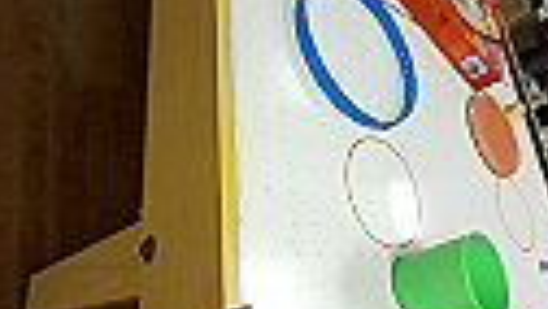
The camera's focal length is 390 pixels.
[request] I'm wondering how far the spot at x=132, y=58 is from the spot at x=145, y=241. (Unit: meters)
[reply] roughly 0.928 m
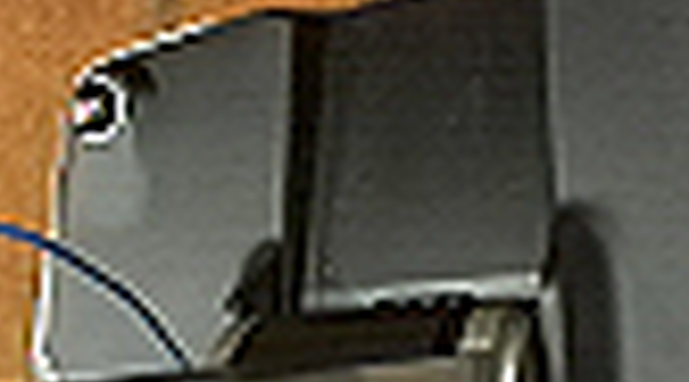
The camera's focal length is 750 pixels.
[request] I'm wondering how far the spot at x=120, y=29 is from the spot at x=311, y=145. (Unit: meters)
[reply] roughly 0.562 m
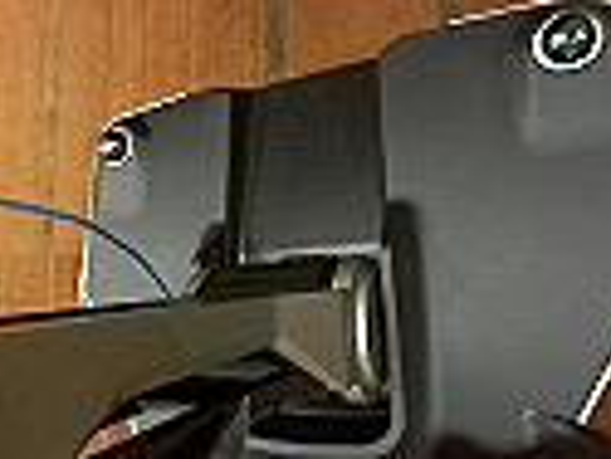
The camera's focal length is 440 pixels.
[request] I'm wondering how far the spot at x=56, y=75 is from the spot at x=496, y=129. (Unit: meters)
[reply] roughly 1.060 m
